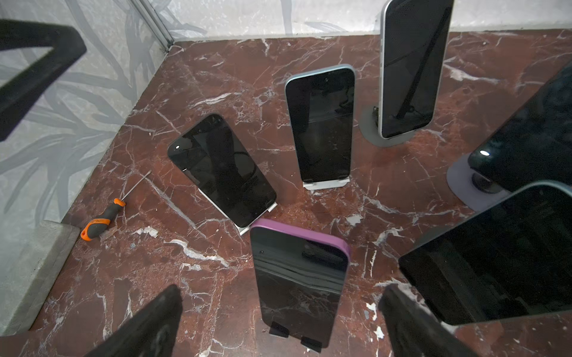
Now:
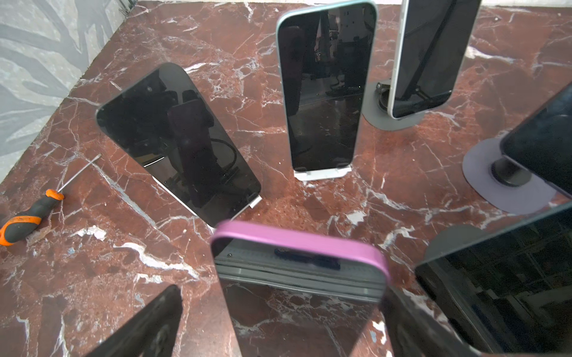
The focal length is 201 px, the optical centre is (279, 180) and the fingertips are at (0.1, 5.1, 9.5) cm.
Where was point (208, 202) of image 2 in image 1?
[234, 207]
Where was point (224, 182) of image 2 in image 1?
[245, 190]
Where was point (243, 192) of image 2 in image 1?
[262, 199]
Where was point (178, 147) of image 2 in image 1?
[213, 166]
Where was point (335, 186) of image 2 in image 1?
[337, 194]
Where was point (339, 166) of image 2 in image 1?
[340, 177]
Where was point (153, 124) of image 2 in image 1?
[195, 148]
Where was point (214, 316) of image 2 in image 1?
[241, 296]
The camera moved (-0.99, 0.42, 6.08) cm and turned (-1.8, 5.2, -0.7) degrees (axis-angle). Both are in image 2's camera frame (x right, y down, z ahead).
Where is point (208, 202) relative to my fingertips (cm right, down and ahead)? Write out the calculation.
In image 1: (234, 207)
Lens distortion: small
Corrected for the turn = (234, 207) rotated by (1.8, -5.2, 0.7) degrees = (214, 201)
Disparity in x = 214 - 208 = 6 px, too small to triangulate
Depth: about 20.9 cm
Right of the camera = (x - centre x) * depth / focal length = (208 - 279) * 20.9 / 201 = -7.4 cm
Down from the camera = (y - centre y) * depth / focal length = (202 - 180) * 20.9 / 201 = 2.3 cm
From the fingertips = (right, down, depth) - fingertips = (-7.4, 2.3, 20.9) - (0.1, 5.1, 9.5) = (-7.5, -2.8, 11.4) cm
Between the fingers? no
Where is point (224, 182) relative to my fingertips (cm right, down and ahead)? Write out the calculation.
In image 1: (245, 190)
Lens distortion: small
Corrected for the turn = (245, 190) rotated by (1.8, -5.2, 0.7) degrees = (226, 183)
Disparity in x = 226 - 224 = 2 px, too small to triangulate
Depth: about 20.8 cm
Right of the camera = (x - centre x) * depth / focal length = (224 - 279) * 20.8 / 201 = -5.7 cm
Down from the camera = (y - centre y) * depth / focal length = (182 - 180) * 20.8 / 201 = 0.2 cm
From the fingertips = (right, down, depth) - fingertips = (-5.7, 0.2, 20.8) - (0.1, 5.1, 9.5) = (-5.8, -4.9, 11.3) cm
Between the fingers? no
